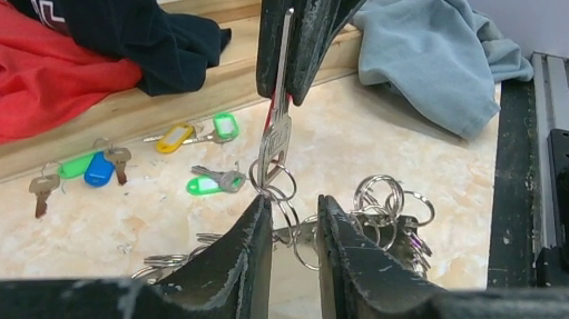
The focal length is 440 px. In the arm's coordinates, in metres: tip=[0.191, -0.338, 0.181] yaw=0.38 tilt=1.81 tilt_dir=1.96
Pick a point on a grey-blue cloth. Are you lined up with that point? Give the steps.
Grey-blue cloth: at (439, 52)
Spot straight below the gripper: (295, 206)
Offset right in the image ≈ 0.160 m
Offset up in the image ≈ 0.356 m
Image right, in the arm's axes = (cos(yaw), sin(yaw)) = (cos(0.38), sin(0.38)) = (0.929, 0.371)
Image up, in the arm's axes = (-sin(yaw), cos(yaw)) = (-0.371, 0.929)
Move = offset right × image right + offset up × image up = 0.160 × (0.929, 0.371) + 0.356 × (-0.371, 0.929) = (0.017, 0.390) m
Goal = tip + move = (0.191, -0.338) + (0.017, 0.390) = (0.208, 0.052) m
Length of the move = √(0.017² + 0.390²) = 0.390 m
Lined up (within 0.02 m)? 0.390 ≥ 0.02, so no
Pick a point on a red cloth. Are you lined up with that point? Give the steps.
Red cloth: at (11, 78)
Spot straight below the gripper: (295, 206)
Offset right in the image ≈ -0.246 m
Offset up in the image ≈ 0.224 m
Image right, in the arm's axes = (cos(yaw), sin(yaw)) = (cos(0.38), sin(0.38)) = (0.929, 0.371)
Image up, in the arm's axes = (-sin(yaw), cos(yaw)) = (-0.371, 0.929)
Move = offset right × image right + offset up × image up = -0.246 × (0.929, 0.371) + 0.224 × (-0.371, 0.929) = (-0.312, 0.117) m
Goal = tip + move = (0.191, -0.338) + (-0.312, 0.117) = (-0.121, -0.221) m
Length of the move = √((-0.312)² + 0.117²) = 0.333 m
Lined up (within 0.02 m)? 0.333 ≥ 0.02, so no
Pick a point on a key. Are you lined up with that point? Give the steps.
Key: at (43, 183)
Spot straight below the gripper: (295, 206)
Offset right in the image ≈ -0.225 m
Offset up in the image ≈ 0.183 m
Image right, in the arm's axes = (cos(yaw), sin(yaw)) = (cos(0.38), sin(0.38)) = (0.929, 0.371)
Image up, in the arm's axes = (-sin(yaw), cos(yaw)) = (-0.371, 0.929)
Move = offset right × image right + offset up × image up = -0.225 × (0.929, 0.371) + 0.183 × (-0.371, 0.929) = (-0.277, 0.087) m
Goal = tip + move = (0.191, -0.338) + (-0.277, 0.087) = (-0.086, -0.251) m
Length of the move = √((-0.277)² + 0.087²) = 0.290 m
Lined up (within 0.02 m)? 0.290 ≥ 0.02, so no
